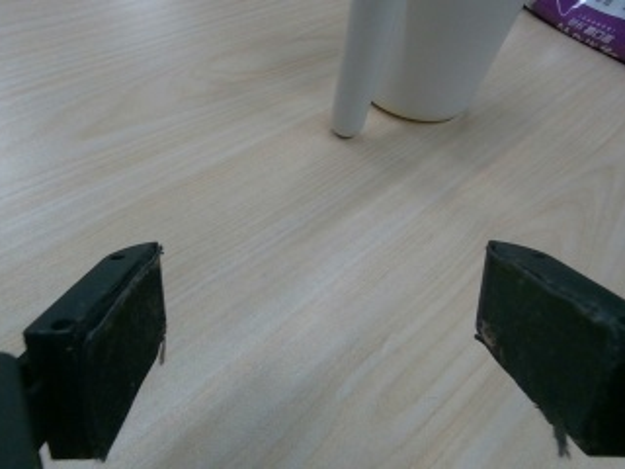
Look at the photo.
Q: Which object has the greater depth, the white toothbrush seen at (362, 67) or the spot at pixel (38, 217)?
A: The white toothbrush seen at (362, 67)
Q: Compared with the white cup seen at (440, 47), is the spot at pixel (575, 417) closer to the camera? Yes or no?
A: Yes
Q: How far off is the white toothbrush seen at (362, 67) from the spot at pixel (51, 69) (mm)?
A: Roughly 172mm
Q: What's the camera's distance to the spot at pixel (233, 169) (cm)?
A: Roughly 20cm
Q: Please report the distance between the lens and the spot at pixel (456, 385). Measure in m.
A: Roughly 0.15m
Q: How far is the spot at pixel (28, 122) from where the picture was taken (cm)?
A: Roughly 20cm
